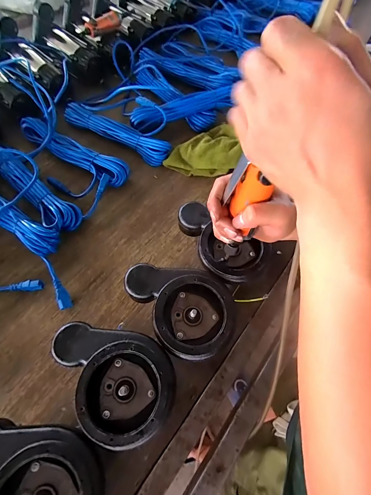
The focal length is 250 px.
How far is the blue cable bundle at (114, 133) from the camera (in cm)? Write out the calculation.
Endpoints: (64, 113), (167, 157)
True size ≈ 31.9 cm
Size in the image = √((167 - 64)² + (157 - 113)²) = 112 px
Distance = focal length · true size / size in the image = 250 · 31.9 / 112 = 71.2 cm
